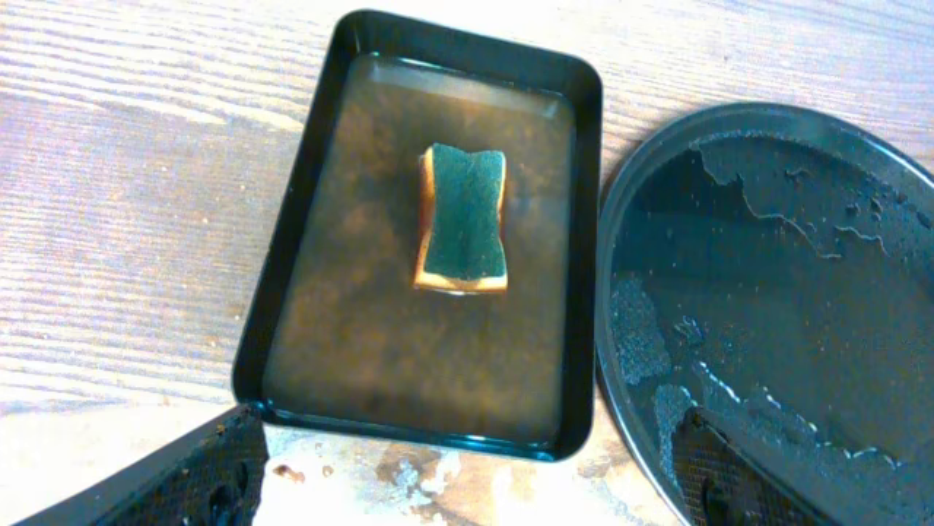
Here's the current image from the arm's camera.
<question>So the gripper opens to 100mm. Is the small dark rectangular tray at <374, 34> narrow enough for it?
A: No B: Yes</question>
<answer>A</answer>
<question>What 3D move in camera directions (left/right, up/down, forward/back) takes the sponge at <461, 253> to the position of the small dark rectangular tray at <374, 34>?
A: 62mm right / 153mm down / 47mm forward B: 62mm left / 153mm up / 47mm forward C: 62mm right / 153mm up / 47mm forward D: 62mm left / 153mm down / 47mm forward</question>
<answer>B</answer>
